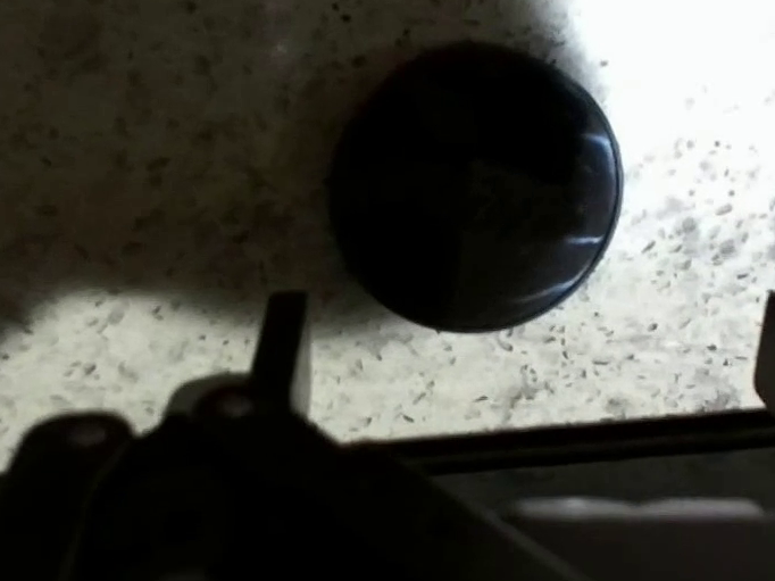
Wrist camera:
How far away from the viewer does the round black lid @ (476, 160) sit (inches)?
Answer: 8.4 inches
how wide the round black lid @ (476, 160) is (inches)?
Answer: 3.0 inches
